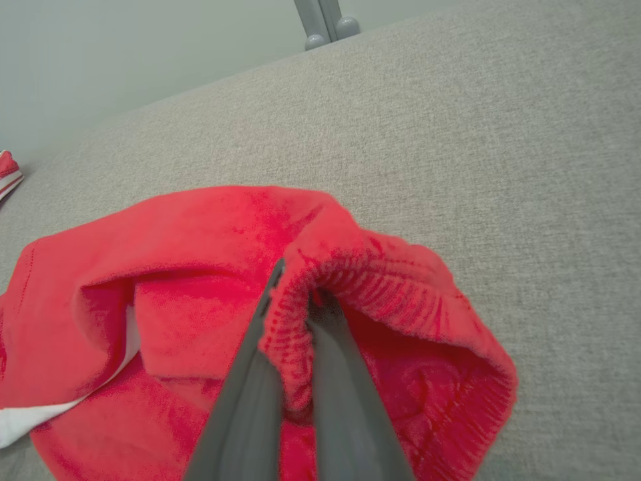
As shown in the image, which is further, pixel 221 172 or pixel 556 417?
pixel 221 172

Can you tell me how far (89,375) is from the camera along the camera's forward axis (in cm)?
15.2

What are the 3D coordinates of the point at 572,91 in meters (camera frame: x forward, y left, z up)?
(0.177, -0.129, 0.077)

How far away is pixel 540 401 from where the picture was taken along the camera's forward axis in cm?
11.7

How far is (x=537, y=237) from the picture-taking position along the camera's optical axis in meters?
0.143

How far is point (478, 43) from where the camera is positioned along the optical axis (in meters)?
0.223

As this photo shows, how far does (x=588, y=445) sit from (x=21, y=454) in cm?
27.1

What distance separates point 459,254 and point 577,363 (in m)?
0.055

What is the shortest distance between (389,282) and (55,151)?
482 millimetres

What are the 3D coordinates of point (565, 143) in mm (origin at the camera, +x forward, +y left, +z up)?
(162, -114, 45)

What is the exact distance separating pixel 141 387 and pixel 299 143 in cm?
16.8

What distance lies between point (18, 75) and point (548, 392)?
3.165ft

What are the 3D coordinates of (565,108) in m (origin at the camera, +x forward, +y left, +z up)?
(0.173, -0.122, 0.066)

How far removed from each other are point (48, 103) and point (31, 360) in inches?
30.62

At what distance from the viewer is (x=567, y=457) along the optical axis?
4.24 inches

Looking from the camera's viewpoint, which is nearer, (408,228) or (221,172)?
(408,228)

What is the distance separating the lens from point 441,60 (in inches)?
8.84

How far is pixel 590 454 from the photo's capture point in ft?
0.350

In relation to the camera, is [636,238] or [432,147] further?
[432,147]

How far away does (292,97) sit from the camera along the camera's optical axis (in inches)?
10.10

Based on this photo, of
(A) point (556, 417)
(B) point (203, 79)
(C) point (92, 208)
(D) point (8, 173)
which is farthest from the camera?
(B) point (203, 79)

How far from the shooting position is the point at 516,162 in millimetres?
164

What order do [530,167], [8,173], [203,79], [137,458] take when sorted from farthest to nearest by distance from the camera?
[203,79] > [8,173] > [530,167] > [137,458]
